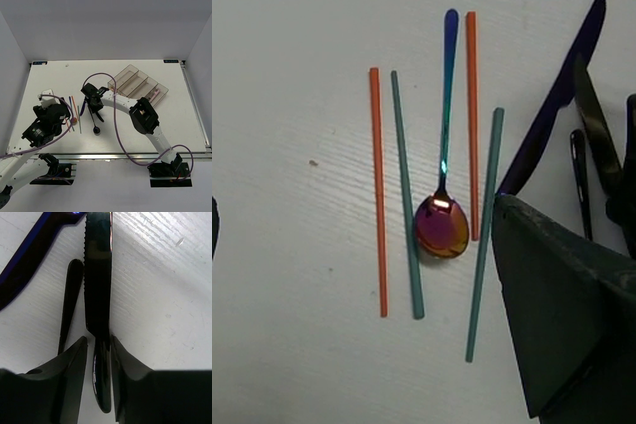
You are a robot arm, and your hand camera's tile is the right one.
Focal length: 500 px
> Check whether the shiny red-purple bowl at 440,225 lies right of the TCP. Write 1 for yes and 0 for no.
1
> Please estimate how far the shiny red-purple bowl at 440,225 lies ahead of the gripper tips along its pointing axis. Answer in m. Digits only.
0.095
